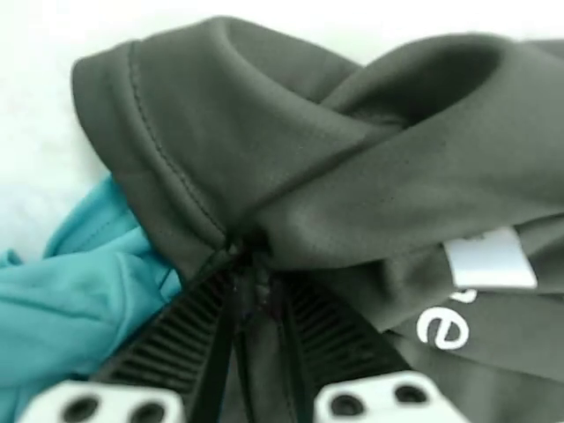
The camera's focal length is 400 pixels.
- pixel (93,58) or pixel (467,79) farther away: pixel (93,58)
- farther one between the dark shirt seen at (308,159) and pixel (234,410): pixel (234,410)
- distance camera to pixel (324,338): 9.2 centimeters
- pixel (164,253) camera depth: 13.1 centimeters
